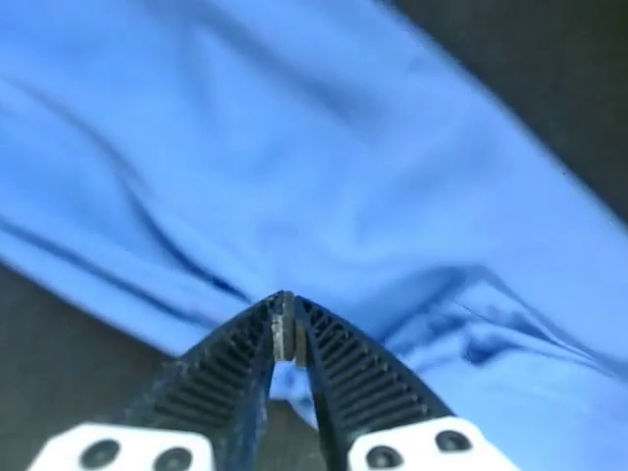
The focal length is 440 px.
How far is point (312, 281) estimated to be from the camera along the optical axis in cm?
17.5

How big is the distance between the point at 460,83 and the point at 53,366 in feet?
0.64

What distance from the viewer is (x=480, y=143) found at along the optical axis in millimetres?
170

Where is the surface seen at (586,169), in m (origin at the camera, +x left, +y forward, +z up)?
(-0.107, 0.173, 0.023)

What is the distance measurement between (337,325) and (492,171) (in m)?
0.10

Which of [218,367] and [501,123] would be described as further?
[501,123]

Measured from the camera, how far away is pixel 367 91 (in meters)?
0.17

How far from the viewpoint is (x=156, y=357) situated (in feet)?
0.60

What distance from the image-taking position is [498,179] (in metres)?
0.17

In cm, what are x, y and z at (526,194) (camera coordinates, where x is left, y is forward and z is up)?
(-8.4, 17.4, 1.3)

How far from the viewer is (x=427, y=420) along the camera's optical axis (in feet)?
0.28

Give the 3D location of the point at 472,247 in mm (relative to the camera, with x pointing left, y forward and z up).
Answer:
(-64, 177, -8)

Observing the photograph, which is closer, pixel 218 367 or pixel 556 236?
pixel 218 367

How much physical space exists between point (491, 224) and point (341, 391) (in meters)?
0.11

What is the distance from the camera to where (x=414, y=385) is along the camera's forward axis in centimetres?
9.2

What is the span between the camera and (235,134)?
16.7 centimetres

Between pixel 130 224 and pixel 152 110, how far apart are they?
43 millimetres

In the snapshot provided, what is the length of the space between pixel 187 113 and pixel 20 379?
13.0cm

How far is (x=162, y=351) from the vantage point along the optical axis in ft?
0.59

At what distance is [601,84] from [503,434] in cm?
14.1

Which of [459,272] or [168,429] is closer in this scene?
[168,429]
